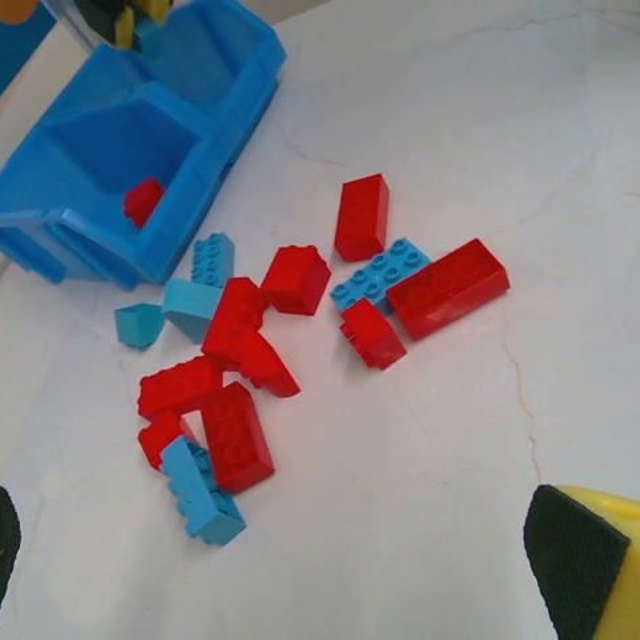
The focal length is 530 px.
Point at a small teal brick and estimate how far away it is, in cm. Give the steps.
Position in the image: (208, 507)
Edge pixels: (173, 441), (223, 543)
Apparent size = sqrt((223 - 173)^2 + (543 - 441)^2) = 114 px
True size: about 6.9 cm
Distance = focal length * true size / apparent size = 530 * 6.9 / 114 = 32.1 cm
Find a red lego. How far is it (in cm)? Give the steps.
Position in the image: (468, 276)
Edge pixels: (400, 317), (498, 261)
Apparent size = sqrt((498 - 400)^2 + (317 - 261)^2) = 113 px
True size: about 6.4 cm
Distance = focal length * true size / apparent size = 530 * 6.4 / 113 = 30.0 cm
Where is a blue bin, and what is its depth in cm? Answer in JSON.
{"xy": [172, 116], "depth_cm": 48.0}
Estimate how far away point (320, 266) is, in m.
0.375
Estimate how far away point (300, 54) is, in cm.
61.0
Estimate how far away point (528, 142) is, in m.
0.364
